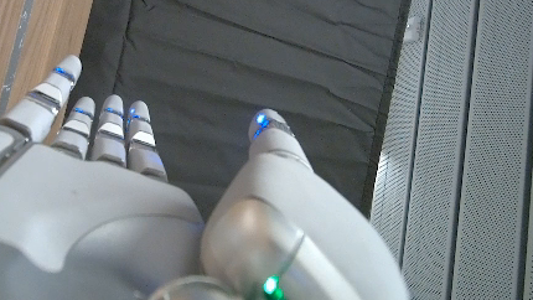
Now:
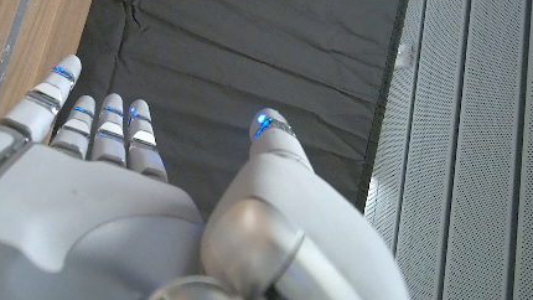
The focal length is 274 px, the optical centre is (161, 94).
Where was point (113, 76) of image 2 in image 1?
[122, 55]
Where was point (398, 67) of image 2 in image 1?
[407, 41]
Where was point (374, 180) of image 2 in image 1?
[384, 153]
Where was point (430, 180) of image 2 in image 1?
[441, 156]
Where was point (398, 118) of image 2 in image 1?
[407, 93]
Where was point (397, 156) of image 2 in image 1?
[407, 131]
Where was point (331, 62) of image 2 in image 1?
[339, 34]
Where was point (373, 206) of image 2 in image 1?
[383, 180]
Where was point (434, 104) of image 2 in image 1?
[444, 77]
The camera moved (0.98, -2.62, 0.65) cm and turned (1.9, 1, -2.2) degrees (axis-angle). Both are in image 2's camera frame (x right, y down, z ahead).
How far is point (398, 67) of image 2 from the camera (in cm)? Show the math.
In image 1: (407, 41)
Lens distortion: small
Without the rotation = (407, 41) rotated by (-1.9, -1, 2.2) degrees = (399, 60)
Parallax in y = 60 - 67 = -7 px, too small to triangulate
Depth ~ 151.2 cm
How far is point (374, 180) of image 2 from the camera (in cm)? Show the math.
In image 1: (384, 153)
Lens distortion: small, but non-square pixels can throw off triangulation
Depth ~ 146.5 cm
